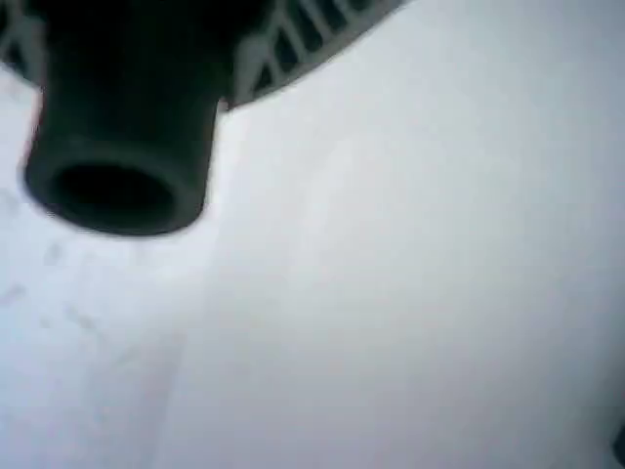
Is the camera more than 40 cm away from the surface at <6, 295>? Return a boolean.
False
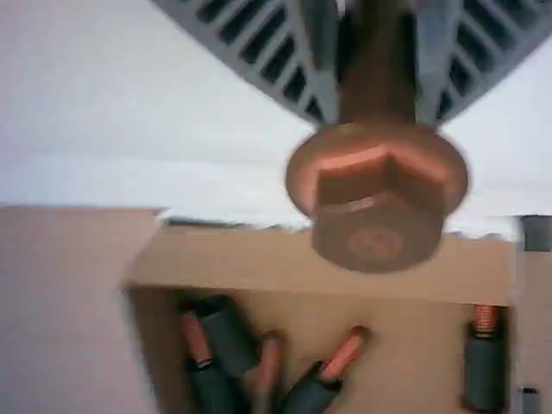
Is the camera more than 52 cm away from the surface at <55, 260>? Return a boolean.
False
